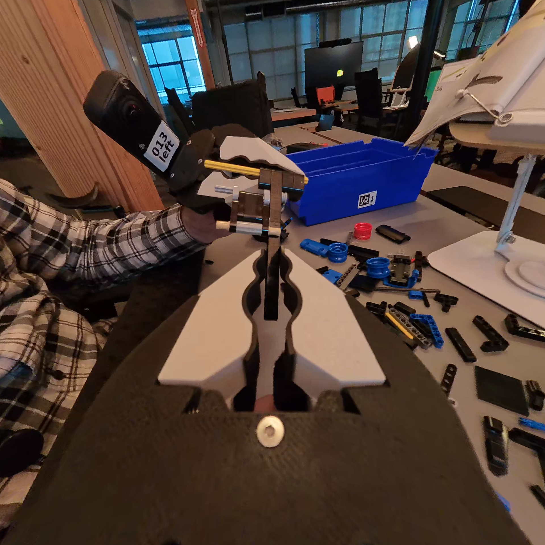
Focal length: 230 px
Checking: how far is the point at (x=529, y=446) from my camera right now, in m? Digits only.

0.166

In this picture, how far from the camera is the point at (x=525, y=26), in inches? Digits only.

9.7

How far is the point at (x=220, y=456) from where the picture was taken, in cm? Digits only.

4.6

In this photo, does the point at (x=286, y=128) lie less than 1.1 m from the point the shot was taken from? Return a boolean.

False

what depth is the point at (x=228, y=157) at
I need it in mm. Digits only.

210

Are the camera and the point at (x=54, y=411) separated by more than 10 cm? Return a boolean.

True

